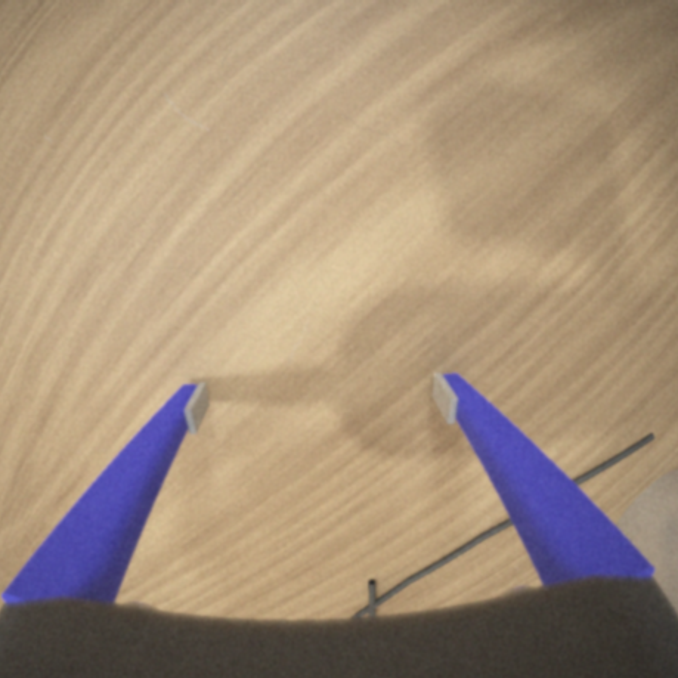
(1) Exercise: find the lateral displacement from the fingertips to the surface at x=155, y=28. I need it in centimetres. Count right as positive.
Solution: -4.6
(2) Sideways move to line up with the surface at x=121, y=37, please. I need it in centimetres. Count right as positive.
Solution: -5.7
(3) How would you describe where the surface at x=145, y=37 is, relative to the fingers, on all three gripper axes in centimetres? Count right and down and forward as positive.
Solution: (-4.9, -10.5, 0.5)
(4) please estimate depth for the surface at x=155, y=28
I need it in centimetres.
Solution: 7.5
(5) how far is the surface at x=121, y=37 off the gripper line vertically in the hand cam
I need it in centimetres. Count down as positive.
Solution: -10.7
